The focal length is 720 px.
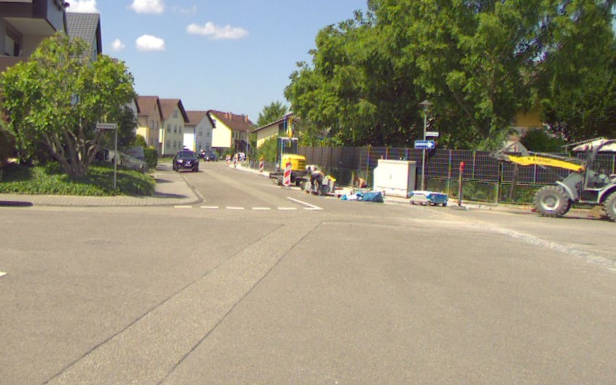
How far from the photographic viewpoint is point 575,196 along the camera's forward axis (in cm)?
2577

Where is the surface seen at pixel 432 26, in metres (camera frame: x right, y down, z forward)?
(4.99, -6.66, 31.24)

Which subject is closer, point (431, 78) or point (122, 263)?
point (122, 263)

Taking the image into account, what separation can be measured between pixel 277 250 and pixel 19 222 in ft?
15.4

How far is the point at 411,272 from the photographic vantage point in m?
9.24

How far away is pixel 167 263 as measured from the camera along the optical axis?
871 centimetres

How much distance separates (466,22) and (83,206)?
21379 mm

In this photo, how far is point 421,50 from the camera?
1320 inches

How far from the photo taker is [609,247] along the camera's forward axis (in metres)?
14.9

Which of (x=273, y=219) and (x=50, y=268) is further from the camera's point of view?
(x=273, y=219)

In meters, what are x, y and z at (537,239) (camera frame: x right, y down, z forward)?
(4.10, 0.82, 14.56)

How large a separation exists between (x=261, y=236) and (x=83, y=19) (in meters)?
40.7

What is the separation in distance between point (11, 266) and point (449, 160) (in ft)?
84.9

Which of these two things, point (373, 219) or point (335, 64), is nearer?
point (373, 219)

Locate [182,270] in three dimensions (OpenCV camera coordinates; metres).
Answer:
(-1.47, 0.90, 8.38)

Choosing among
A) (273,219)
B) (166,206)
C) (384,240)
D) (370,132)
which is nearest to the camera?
(384,240)

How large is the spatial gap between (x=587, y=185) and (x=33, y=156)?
17.9 m

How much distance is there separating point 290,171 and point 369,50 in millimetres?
6464

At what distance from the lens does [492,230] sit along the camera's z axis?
16.2 meters

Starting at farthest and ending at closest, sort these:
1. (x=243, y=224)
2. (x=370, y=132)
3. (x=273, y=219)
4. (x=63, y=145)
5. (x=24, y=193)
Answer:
(x=370, y=132) → (x=63, y=145) → (x=24, y=193) → (x=273, y=219) → (x=243, y=224)

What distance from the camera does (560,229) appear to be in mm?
17997

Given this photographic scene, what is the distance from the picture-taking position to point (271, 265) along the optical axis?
9296 millimetres

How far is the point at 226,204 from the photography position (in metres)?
20.8
